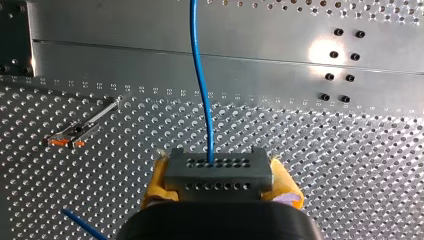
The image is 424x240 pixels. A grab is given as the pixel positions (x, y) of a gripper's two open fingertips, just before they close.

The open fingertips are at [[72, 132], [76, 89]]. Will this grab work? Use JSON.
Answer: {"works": false, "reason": "finger_hits_object"}

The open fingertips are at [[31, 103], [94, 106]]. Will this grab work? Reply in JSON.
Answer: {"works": false, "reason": "misses"}

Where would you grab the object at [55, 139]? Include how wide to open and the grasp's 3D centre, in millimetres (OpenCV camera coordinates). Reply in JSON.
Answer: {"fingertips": [[73, 154], [75, 112]], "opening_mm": 47, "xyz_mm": [-144, 5, 315]}

